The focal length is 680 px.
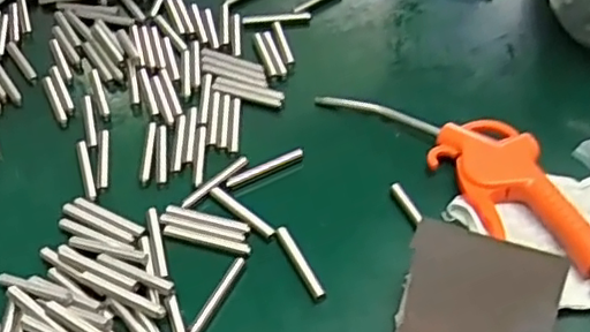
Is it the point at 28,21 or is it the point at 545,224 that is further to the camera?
the point at 28,21

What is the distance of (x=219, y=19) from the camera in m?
0.610

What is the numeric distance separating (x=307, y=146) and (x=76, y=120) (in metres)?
0.178

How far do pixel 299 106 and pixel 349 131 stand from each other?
49mm

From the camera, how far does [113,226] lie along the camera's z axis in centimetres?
44.1

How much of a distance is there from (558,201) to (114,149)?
0.996 feet

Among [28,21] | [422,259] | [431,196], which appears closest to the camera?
[422,259]

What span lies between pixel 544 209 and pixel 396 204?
9.1 centimetres

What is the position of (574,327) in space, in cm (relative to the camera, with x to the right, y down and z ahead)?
(15.8, 9.2, 38.3)

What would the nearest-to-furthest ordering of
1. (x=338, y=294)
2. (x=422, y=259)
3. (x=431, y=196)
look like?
(x=422, y=259), (x=338, y=294), (x=431, y=196)

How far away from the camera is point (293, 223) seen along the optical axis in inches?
17.53

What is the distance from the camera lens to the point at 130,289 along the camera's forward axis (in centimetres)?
39.8

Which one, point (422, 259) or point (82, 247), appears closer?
point (422, 259)

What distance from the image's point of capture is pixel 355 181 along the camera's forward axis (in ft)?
1.539

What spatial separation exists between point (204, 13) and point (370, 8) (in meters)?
0.148

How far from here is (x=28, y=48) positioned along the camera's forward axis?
1.929 feet

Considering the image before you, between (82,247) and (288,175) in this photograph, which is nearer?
(82,247)

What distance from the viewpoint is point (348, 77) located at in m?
0.557

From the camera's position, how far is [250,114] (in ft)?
1.707

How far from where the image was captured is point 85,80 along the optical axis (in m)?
0.553

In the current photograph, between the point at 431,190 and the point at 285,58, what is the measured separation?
0.177 m

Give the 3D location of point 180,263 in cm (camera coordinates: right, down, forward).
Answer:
(-7.1, 6.1, 41.9)

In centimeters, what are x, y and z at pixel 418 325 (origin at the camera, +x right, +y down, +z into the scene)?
(6.5, 8.4, 35.5)
